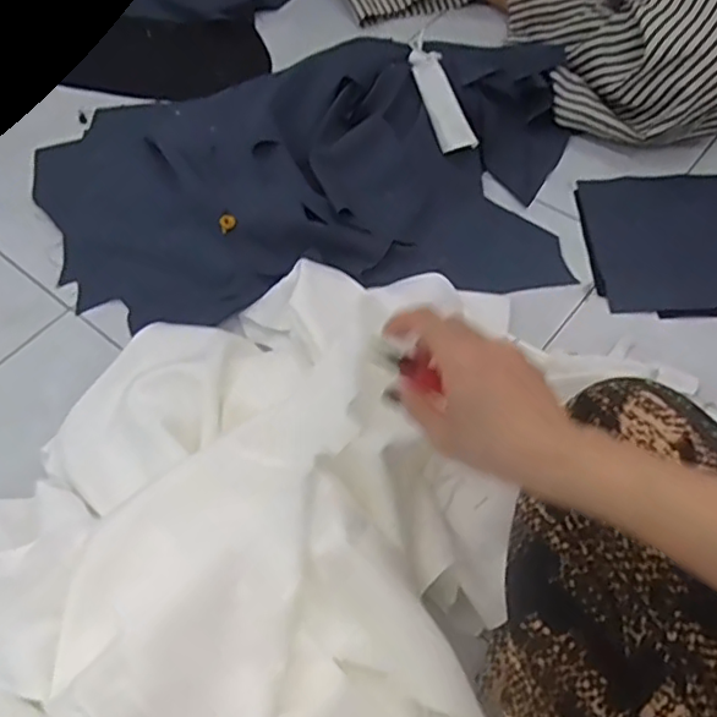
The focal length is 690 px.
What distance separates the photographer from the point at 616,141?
73.8cm

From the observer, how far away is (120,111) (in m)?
0.835

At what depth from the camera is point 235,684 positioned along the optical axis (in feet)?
1.389

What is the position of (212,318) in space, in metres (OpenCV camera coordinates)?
(-0.141, -0.038, 0.664)

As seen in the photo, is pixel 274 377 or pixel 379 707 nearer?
pixel 379 707

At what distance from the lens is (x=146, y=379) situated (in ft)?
1.805

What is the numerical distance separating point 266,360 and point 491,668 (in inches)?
11.02

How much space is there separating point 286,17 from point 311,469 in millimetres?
690

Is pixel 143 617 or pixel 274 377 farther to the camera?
pixel 274 377

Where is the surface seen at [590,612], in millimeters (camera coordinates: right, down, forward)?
(136, 148, 402)

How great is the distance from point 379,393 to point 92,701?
244 millimetres

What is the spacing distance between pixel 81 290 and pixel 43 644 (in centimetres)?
37.5

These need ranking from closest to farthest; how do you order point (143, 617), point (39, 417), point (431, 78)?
1. point (143, 617)
2. point (39, 417)
3. point (431, 78)

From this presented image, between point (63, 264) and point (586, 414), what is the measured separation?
54.5 cm

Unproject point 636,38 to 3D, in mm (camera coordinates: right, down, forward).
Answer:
(268, -308, 662)

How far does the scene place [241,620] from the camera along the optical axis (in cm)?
44.1

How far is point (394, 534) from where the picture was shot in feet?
1.567

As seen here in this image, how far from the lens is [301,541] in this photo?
46.6 centimetres

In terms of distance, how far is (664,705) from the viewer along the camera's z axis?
1.238 ft

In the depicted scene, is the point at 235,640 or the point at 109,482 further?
the point at 109,482

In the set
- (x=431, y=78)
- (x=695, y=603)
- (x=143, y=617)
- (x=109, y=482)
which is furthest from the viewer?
(x=431, y=78)

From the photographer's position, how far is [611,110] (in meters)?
0.733

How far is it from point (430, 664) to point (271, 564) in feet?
0.394
